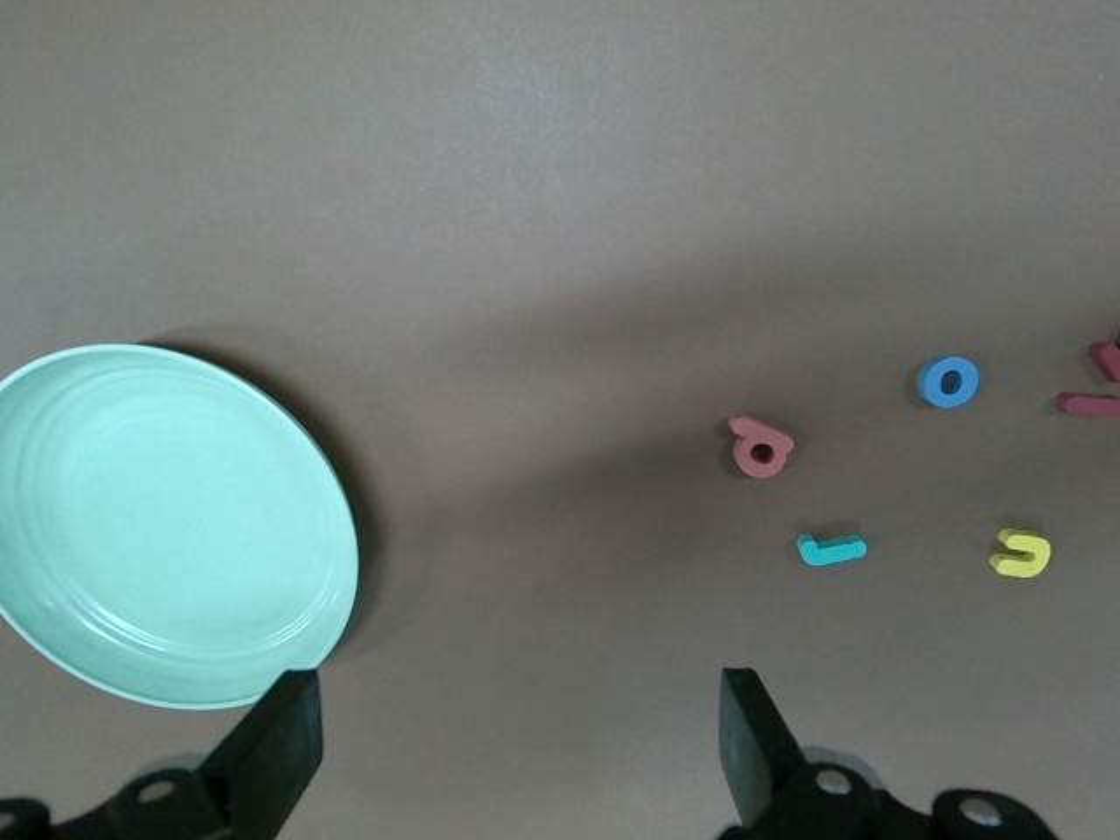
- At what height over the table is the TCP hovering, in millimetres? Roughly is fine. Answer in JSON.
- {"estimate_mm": 178}
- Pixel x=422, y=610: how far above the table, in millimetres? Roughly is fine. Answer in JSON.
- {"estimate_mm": 0}
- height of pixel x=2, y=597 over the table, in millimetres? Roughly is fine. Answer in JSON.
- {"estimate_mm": 25}
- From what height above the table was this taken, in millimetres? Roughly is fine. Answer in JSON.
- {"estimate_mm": 316}
